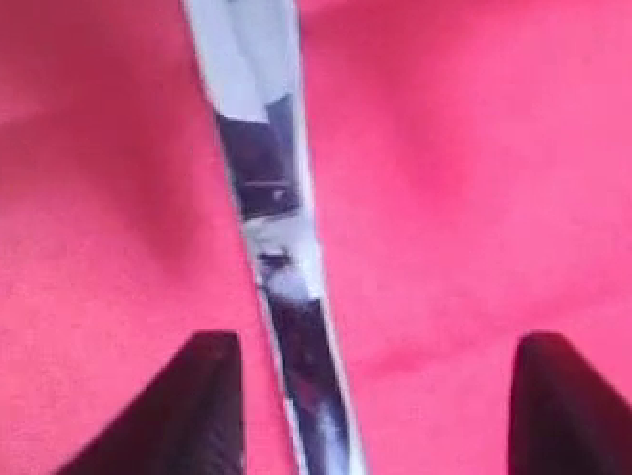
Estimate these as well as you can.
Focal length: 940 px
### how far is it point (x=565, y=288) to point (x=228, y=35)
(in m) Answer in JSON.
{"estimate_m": 0.064}

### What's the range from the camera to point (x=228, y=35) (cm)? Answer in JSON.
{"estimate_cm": 13.6}

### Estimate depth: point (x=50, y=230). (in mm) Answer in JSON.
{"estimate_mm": 137}

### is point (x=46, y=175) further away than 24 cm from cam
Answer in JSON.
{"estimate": false}

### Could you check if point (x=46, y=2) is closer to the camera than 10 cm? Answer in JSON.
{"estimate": false}

